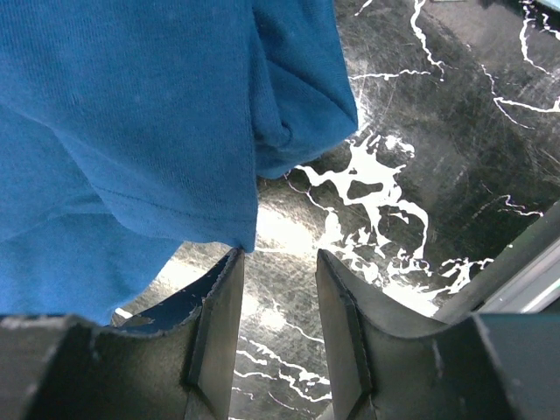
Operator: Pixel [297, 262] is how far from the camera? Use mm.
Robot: 185
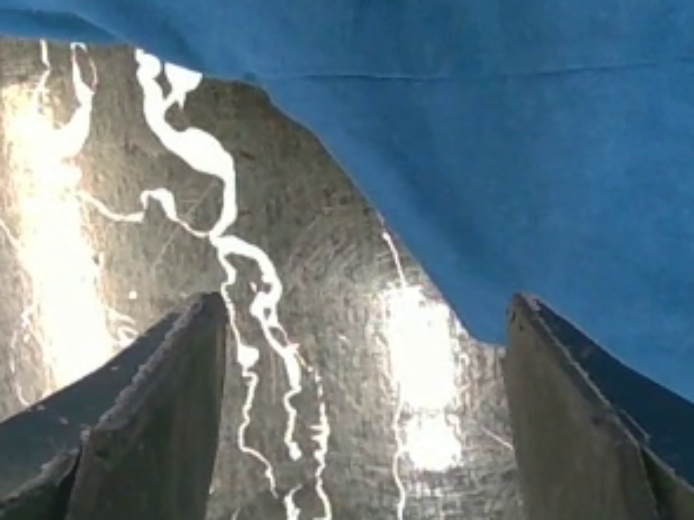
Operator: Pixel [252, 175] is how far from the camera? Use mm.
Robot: 298
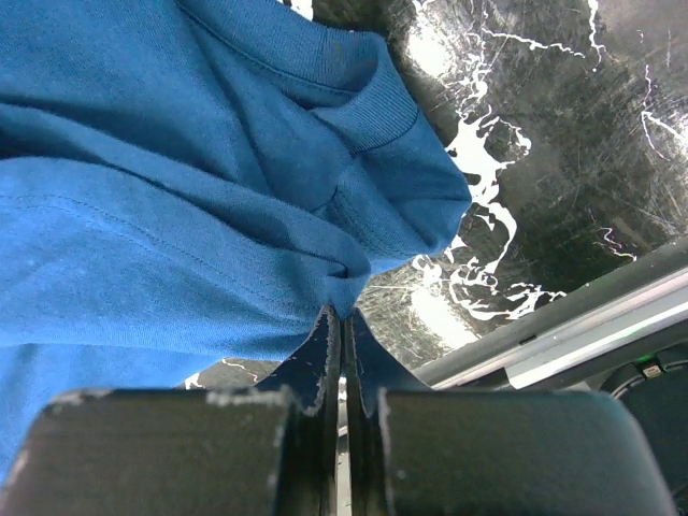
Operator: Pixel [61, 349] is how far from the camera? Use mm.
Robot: 217
